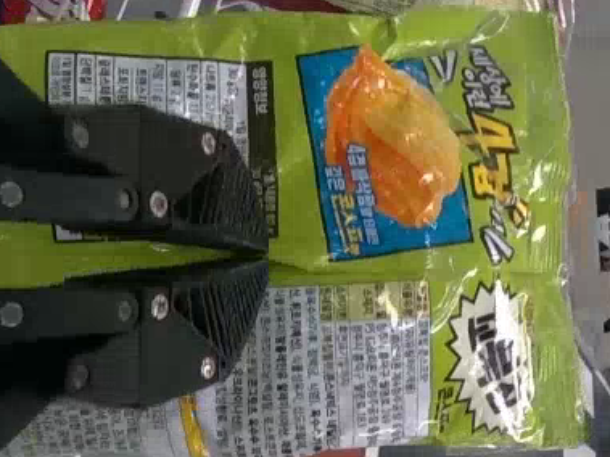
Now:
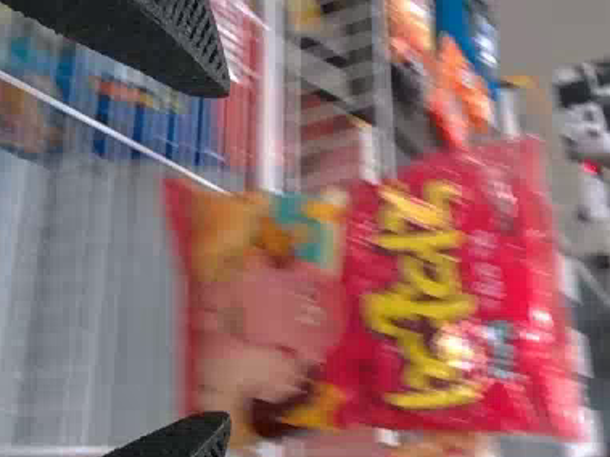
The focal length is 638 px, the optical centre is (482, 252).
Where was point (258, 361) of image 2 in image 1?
out of view
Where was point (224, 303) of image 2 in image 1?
out of view
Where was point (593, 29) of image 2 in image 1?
out of view
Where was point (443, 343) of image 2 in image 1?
out of view
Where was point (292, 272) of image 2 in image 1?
out of view
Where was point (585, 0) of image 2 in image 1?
out of view
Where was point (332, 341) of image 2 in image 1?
out of view
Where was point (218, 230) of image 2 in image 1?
out of view
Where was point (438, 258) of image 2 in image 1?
out of view
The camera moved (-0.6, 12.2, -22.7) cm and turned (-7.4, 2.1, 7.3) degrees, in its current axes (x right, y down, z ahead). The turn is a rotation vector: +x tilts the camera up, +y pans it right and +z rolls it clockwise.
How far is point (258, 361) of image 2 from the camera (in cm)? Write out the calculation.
Match in image 1: out of view, so can't triangulate
Depth ≈ 33.0 cm
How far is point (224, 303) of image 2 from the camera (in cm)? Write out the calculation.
Match in image 1: out of view, so can't triangulate
Depth ≈ 33.8 cm
